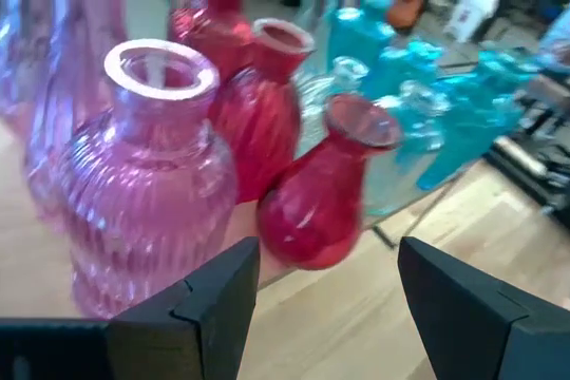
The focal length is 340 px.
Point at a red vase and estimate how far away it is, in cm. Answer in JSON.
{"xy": [308, 216], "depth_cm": 19.4}
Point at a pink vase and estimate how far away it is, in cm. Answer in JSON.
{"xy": [18, 41], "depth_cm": 16.0}
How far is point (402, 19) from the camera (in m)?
4.315
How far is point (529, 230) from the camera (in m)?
0.616
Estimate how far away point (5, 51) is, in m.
0.164
